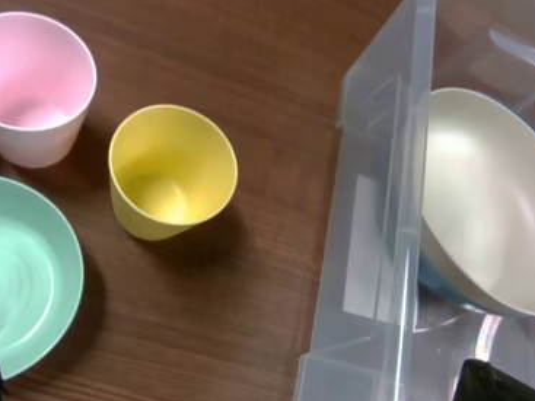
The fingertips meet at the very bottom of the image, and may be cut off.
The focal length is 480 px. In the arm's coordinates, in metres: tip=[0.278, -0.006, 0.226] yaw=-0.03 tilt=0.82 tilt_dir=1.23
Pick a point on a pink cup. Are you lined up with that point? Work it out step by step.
Pink cup: at (21, 61)
Where the gripper would land if lowered vertically: (113, 372)
Error right in the picture ≈ -0.079 m
Error up in the picture ≈ 0.189 m
Picture right, in the arm's axes = (cos(yaw), sin(yaw)) = (cos(-0.03), sin(-0.03)) = (1.000, -0.030)
Picture up, in the arm's axes = (-sin(yaw), cos(yaw)) = (0.030, 1.000)
Move = error right · picture right + error up · picture up = -0.079 · (1.000, -0.030) + 0.189 · (0.030, 1.000) = (-0.073, 0.191) m
Goal = tip + move = (0.278, -0.006) + (-0.073, 0.191) = (0.205, 0.185) m
Length of the move = √((-0.073)² + 0.191²) = 0.204 m
Lined up (within 0.02 m)? 0.204 ≥ 0.02, so no
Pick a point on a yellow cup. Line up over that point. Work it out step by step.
Yellow cup: at (169, 156)
Where the gripper would land if lowered vertically: (113, 372)
Error right in the picture ≈ 0.024 m
Error up in the picture ≈ 0.146 m
Picture right, in the arm's axes = (cos(yaw), sin(yaw)) = (cos(-0.03), sin(-0.03)) = (1.000, -0.030)
Picture up, in the arm's axes = (-sin(yaw), cos(yaw)) = (0.030, 1.000)
Move = error right · picture right + error up · picture up = 0.024 · (1.000, -0.030) + 0.146 · (0.030, 1.000) = (0.028, 0.145) m
Goal = tip + move = (0.278, -0.006) + (0.028, 0.145) = (0.306, 0.139) m
Length of the move = √(0.028² + 0.145²) = 0.148 m
Already lined up (within 0.02 m)? 0.148 ≥ 0.02, so no
